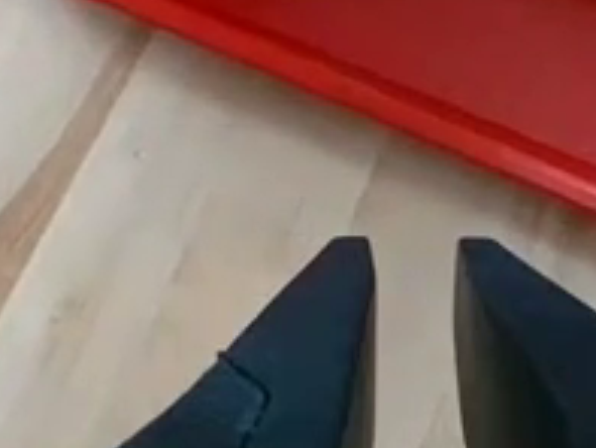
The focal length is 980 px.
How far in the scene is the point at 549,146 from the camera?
0.318 meters

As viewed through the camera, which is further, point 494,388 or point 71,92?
point 71,92

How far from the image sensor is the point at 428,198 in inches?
12.62

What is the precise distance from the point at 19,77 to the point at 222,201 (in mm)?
82

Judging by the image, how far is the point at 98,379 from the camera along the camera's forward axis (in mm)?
307

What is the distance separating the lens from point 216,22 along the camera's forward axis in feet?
1.027

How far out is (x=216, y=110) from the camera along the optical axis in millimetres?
329

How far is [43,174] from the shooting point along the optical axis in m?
0.324

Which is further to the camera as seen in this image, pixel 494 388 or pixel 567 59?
pixel 567 59

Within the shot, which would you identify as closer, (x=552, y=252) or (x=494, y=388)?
(x=494, y=388)

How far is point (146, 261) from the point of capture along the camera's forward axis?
0.316 m

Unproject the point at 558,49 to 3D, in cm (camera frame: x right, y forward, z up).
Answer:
(9.0, 33.0, 6.0)

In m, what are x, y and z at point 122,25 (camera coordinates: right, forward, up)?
(-0.061, 0.337, 0.069)

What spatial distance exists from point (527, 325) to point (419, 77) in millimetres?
251

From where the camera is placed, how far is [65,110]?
0.330 m

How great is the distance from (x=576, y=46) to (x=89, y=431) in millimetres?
201

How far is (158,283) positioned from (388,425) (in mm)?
83

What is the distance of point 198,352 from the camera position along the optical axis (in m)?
0.308

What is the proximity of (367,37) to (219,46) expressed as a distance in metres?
0.053

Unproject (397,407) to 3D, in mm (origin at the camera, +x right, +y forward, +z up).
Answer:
(31, 303, -55)

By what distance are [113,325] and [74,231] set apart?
0.109ft
